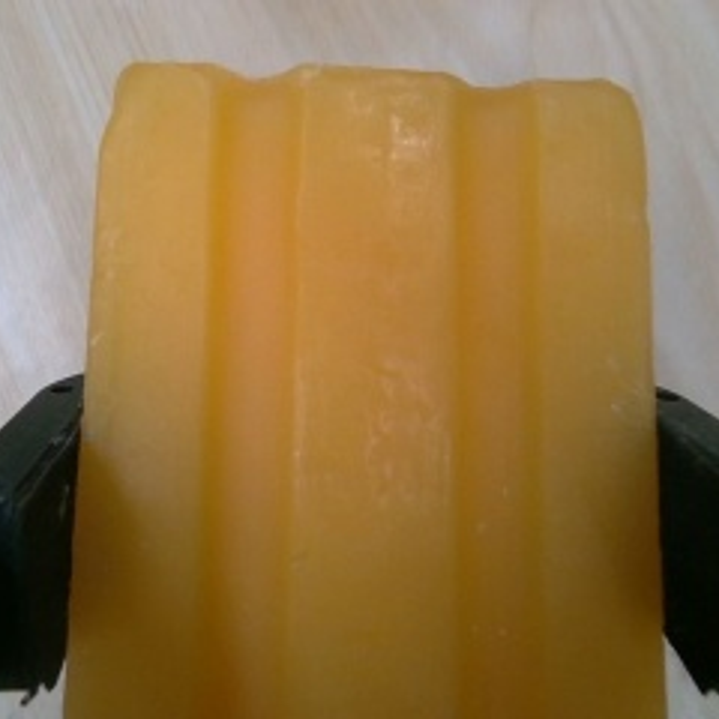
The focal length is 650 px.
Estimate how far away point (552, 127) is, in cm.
8.0
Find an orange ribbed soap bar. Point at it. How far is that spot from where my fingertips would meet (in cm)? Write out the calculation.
Where the fingertips would meet: pixel (338, 397), depth: about 11.2 cm
Orange ribbed soap bar: pixel (372, 372), depth: about 7.4 cm
Forward = object depth - fingertip depth = 7.4 - 11.2 = -3.8 cm
Right of the fingertips: about 0.1 cm
Down from the fingertips: about -0.5 cm
Total distance = sqrt(forward^2 + right^2 + down^2) = sqrt((-3.8)^2 + 0.1^2 + (-0.5)^2) = 3.8 cm
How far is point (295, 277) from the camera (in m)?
0.08
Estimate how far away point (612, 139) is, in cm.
8.1
